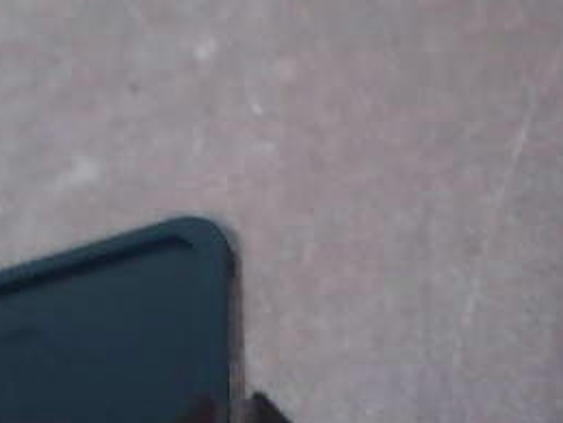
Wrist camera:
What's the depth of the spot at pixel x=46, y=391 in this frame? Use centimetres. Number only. 35.0
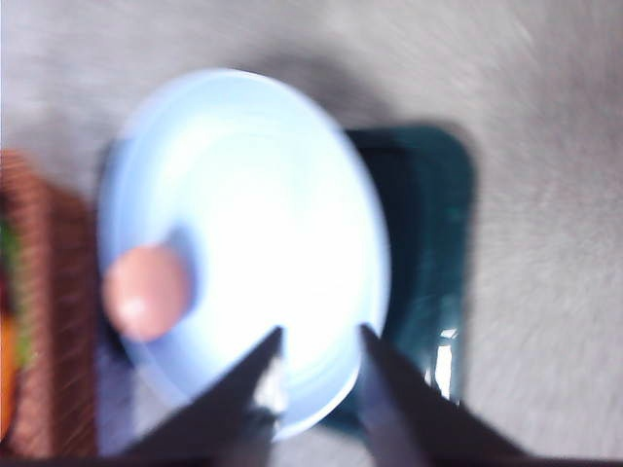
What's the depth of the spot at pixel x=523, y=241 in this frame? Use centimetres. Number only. 18.7
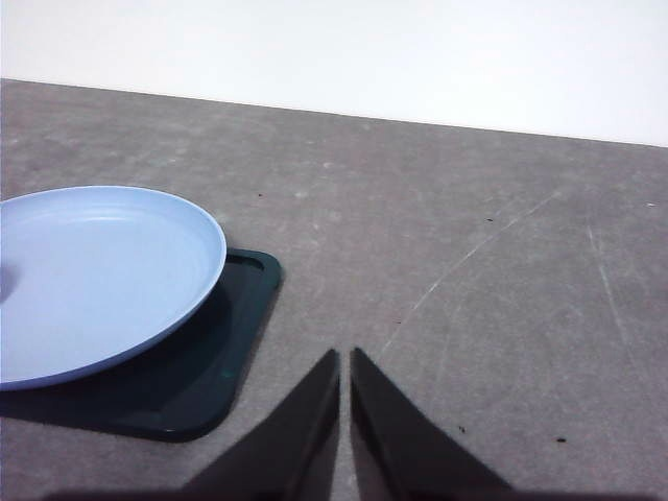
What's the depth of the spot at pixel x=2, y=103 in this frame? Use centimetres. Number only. 62.3
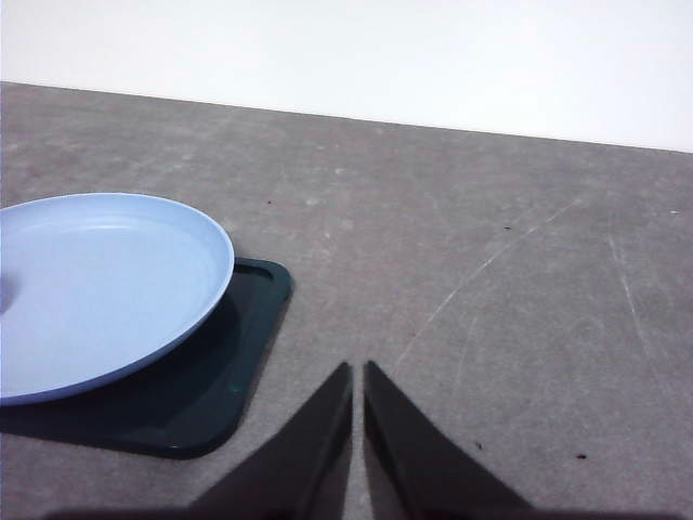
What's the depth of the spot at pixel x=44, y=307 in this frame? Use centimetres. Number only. 30.3
